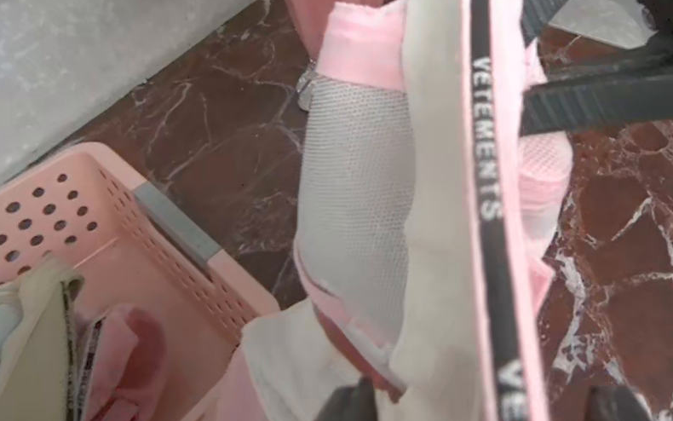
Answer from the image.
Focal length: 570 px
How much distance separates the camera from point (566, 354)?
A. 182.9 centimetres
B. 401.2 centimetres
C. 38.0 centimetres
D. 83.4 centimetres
C
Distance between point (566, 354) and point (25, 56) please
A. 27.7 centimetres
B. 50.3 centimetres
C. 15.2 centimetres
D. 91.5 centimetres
B
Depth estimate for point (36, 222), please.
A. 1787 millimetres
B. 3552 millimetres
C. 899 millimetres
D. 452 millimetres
D
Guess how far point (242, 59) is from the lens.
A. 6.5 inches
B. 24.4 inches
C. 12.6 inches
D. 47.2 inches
B
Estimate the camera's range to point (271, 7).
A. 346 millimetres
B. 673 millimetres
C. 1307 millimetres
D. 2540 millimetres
B
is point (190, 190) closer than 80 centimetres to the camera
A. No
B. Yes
B
